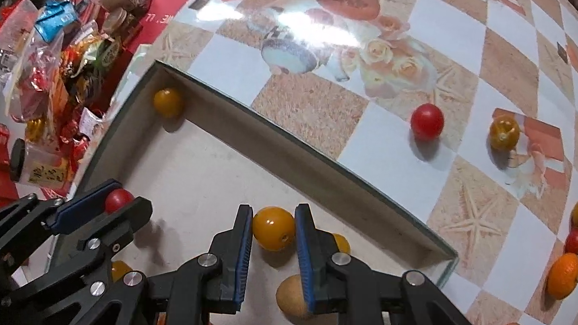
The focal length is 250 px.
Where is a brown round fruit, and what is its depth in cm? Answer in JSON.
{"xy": [290, 299], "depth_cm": 10.3}
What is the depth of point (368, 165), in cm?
13.6
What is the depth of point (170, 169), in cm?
16.1
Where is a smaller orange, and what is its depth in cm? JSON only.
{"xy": [272, 225], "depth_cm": 11.6}
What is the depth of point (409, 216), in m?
0.093
